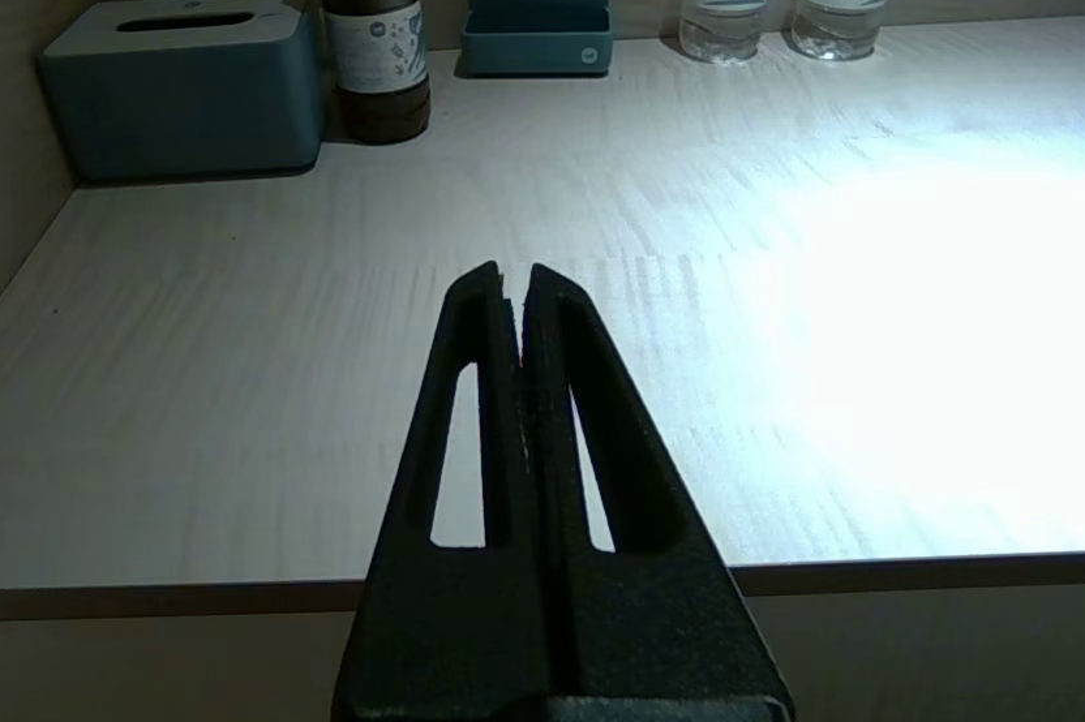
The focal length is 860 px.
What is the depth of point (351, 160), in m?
0.568
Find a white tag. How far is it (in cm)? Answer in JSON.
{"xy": [374, 43], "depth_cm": 54.0}
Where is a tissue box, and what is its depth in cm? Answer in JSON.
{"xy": [178, 76], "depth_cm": 51.4}
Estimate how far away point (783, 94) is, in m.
0.616
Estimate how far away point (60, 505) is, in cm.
34.5
